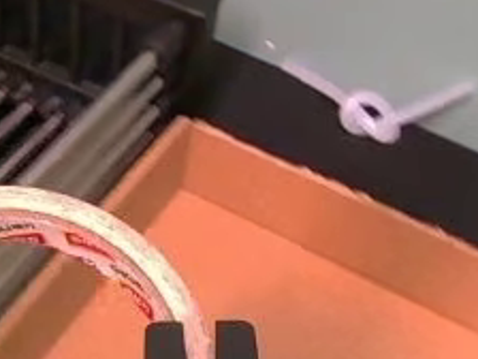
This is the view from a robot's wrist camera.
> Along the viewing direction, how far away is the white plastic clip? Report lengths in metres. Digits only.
0.427
